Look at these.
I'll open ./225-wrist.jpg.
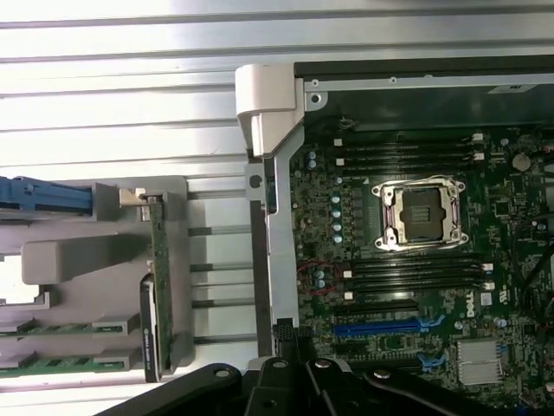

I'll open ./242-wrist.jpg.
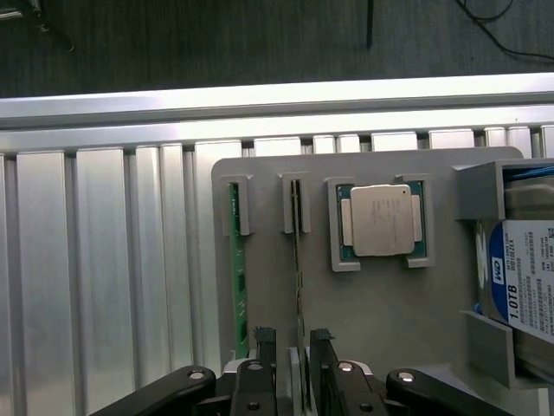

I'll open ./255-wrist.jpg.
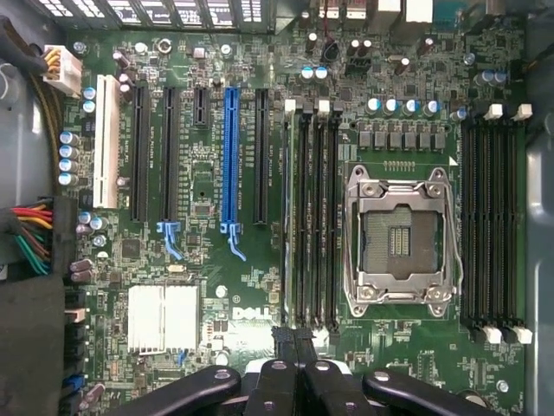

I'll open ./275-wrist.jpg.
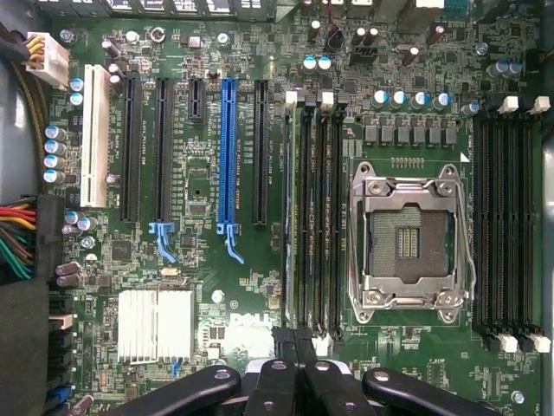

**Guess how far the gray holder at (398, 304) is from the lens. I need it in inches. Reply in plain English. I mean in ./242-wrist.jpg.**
It's 8.7 inches away.

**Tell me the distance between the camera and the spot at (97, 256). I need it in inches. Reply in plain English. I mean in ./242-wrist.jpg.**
About 8.9 inches.

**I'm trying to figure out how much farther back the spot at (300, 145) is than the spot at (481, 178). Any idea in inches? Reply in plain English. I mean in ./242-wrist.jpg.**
About 1.2 inches further away.

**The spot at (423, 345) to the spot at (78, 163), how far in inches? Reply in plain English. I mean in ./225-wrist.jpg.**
~16.7 inches

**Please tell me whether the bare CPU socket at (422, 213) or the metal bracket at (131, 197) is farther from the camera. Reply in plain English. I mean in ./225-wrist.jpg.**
The bare CPU socket is more distant.

